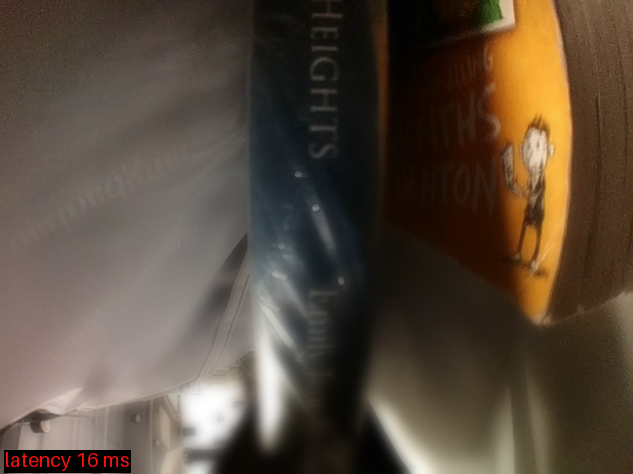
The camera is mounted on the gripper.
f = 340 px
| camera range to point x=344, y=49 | 1.6 inches |
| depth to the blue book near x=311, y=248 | 1.8 inches |
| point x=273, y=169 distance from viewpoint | 1.8 inches |
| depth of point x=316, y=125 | 1.7 inches |
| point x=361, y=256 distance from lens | 1.8 inches |
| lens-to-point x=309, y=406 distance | 2.0 inches |
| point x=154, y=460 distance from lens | 154.9 inches |
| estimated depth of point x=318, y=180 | 1.8 inches |
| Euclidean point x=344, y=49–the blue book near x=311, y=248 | 1.1 inches |
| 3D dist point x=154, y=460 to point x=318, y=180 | 220.6 inches |
